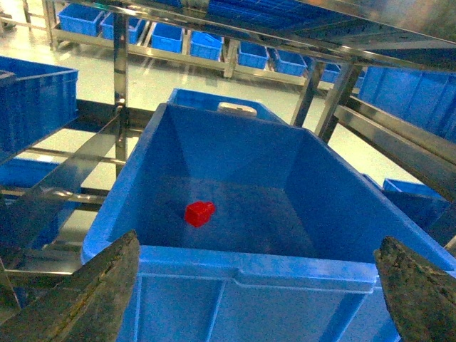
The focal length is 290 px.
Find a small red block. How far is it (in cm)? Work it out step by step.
Location: (198, 211)
Edges: (191, 224), (205, 202)
Span in pixels = sqrt((205 - 191)^2 + (224 - 202)^2) = 26 px
Real span ≈ 4.8 cm
Distance from the camera = focal length * real span / span in pixels = 290 * 4.8 / 26 = 53.5 cm
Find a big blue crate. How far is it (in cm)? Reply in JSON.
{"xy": [279, 267], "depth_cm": 22.6}
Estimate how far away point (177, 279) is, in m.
0.22
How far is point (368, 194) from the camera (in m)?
0.42
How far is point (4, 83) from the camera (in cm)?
54.0
